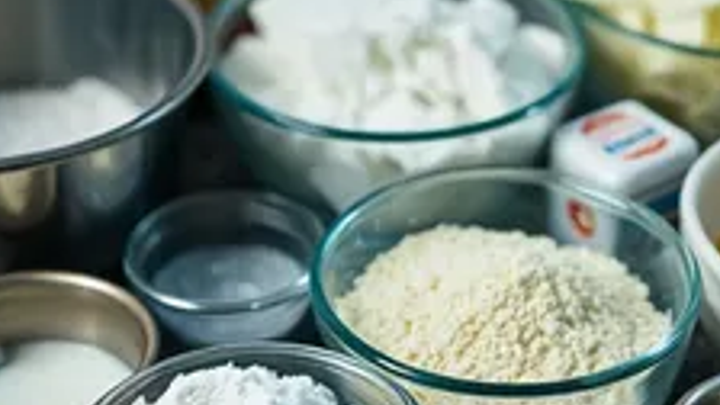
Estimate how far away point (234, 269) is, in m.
0.993
